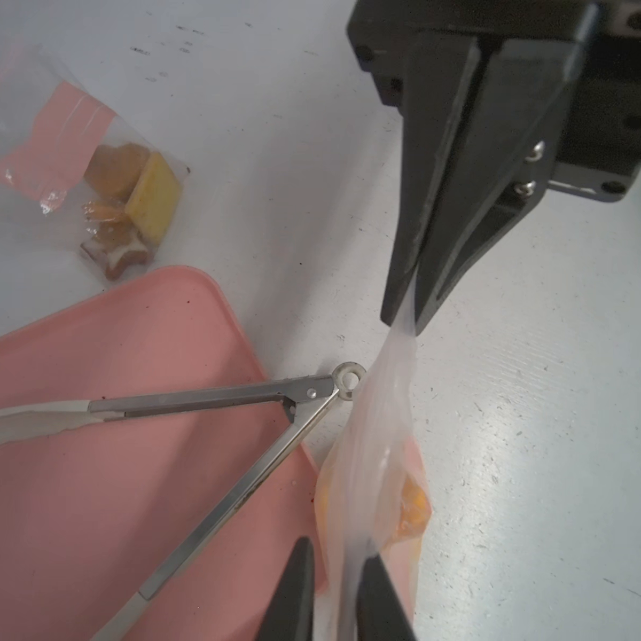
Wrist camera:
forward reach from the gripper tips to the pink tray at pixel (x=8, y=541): 6.5 cm
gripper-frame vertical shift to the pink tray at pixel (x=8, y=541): Down by 9.2 cm
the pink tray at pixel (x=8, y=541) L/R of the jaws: Left
